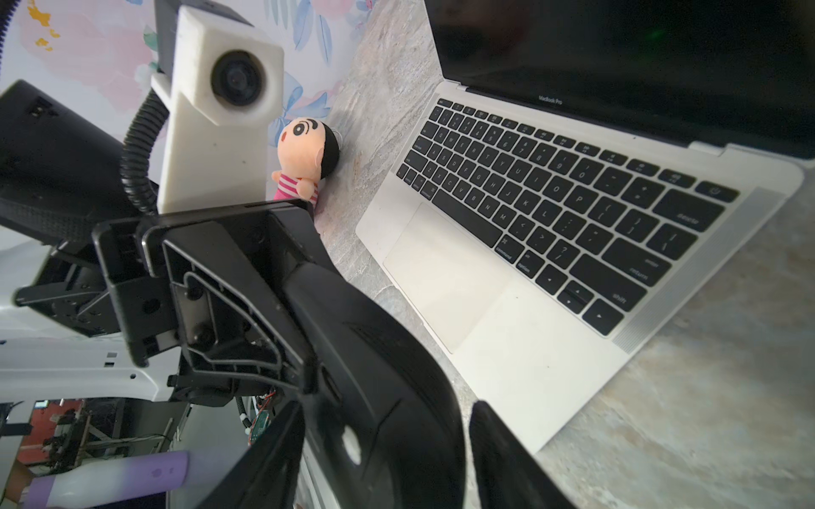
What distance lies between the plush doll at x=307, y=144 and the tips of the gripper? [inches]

17.7

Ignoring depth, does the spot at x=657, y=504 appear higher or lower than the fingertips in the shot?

lower

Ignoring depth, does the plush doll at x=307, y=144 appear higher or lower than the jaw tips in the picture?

higher

